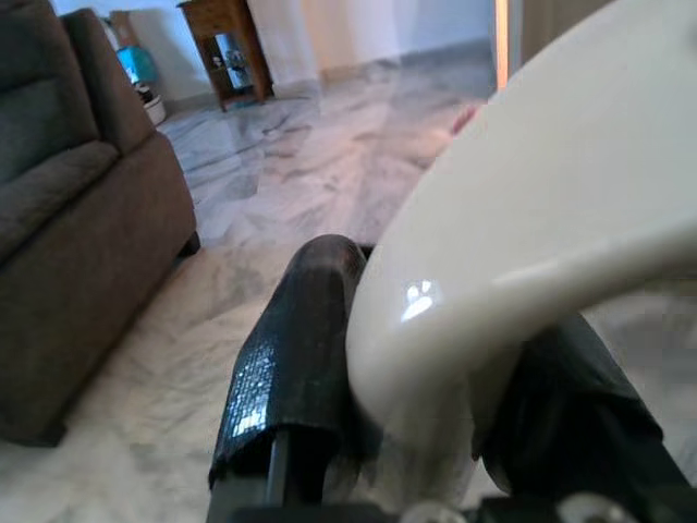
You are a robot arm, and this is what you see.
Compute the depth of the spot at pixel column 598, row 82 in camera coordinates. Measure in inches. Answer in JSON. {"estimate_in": 3}
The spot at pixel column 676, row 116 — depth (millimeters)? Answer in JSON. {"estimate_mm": 62}
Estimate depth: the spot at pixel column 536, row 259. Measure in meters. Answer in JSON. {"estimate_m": 0.06}
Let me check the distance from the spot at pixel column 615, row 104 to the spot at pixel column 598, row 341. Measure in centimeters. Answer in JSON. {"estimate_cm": 5}
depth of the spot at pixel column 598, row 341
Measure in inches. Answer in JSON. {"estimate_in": 4}
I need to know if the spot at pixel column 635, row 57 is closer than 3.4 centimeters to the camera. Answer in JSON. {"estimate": false}
